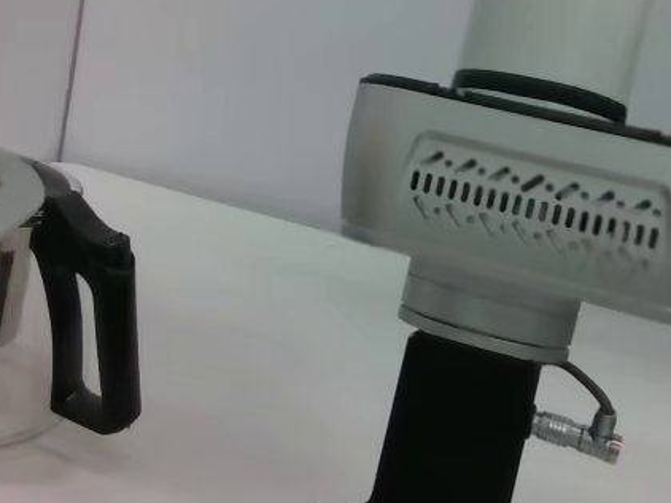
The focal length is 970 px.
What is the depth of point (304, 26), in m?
0.805
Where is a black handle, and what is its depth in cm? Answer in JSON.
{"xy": [72, 242], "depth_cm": 41.6}
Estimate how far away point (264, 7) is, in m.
0.803
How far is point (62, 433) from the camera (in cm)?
46.6
